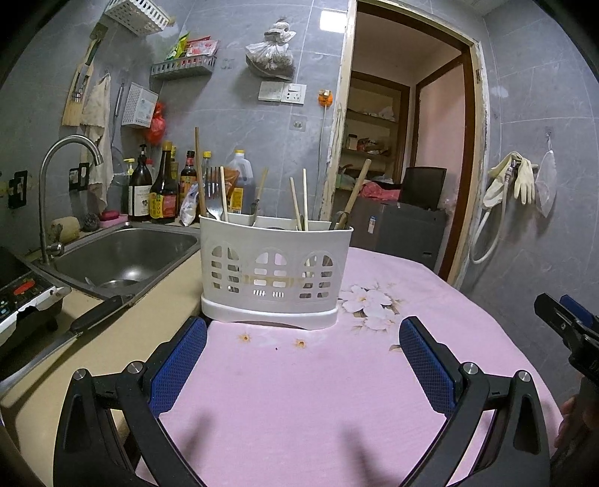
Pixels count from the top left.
Operator: Distance of the surface at <440, 337> from the lens? Tell me briefly.
Robot: 28.0 cm from the camera.
Operator: Distance of the surface at <408, 375> from the lens? Tell me briefly.
Robot: 20.8 cm from the camera.
Operator: Distance of the surface at <408, 229> from the lens? Tell me briefly.
Robot: 124.3 cm from the camera.
Operator: Distance of the surface at <195, 292> from the lens? Tell me briefly.
Robot: 31.2 cm from the camera.
Operator: Distance of the surface at <170, 254> from the lens? Tell me briefly.
Robot: 59.9 cm from the camera.
Operator: Distance of the surface at <325, 320> from the lens? Tell me briefly.
Robot: 28.5 cm from the camera.
